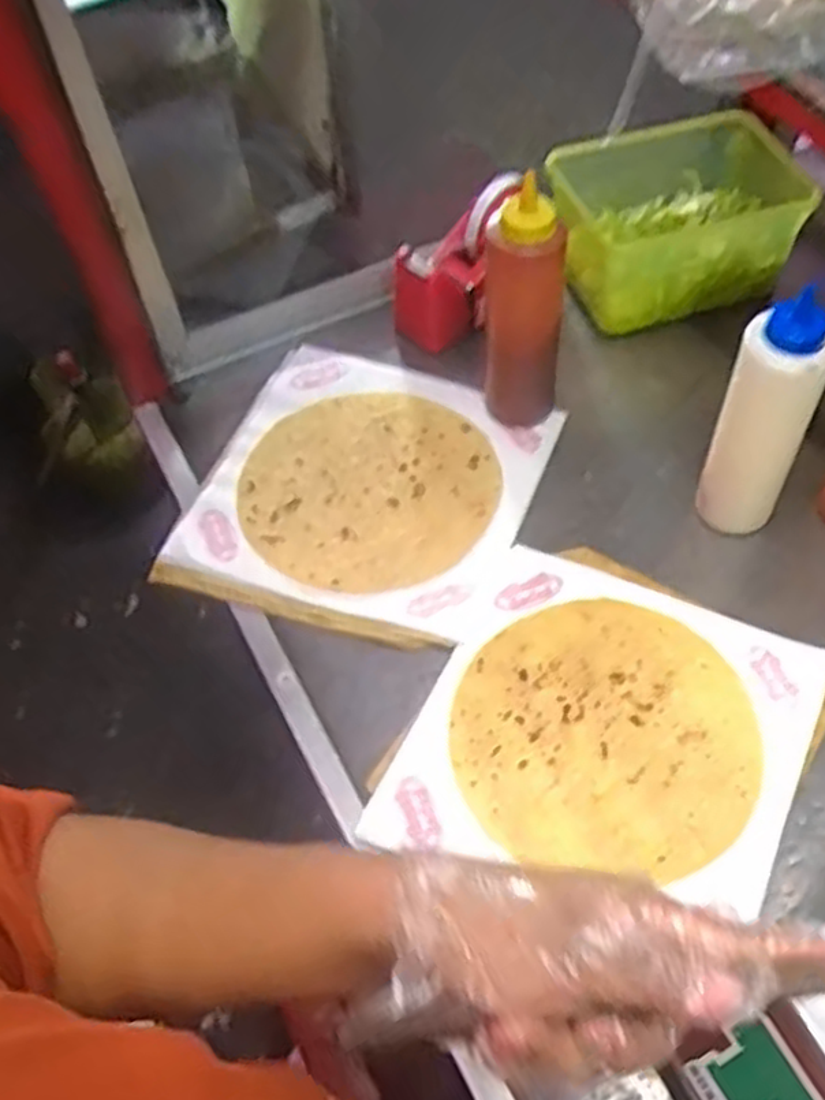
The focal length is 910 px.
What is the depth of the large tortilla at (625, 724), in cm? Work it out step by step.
Edge pixels: (448, 744), (763, 744)
Real size ≈ 21.7 cm
Size in the image = 763 − 448 = 315 px
Depth = focal length × real size / size in the image = 910 × 21.7 / 315 = 62.7 cm
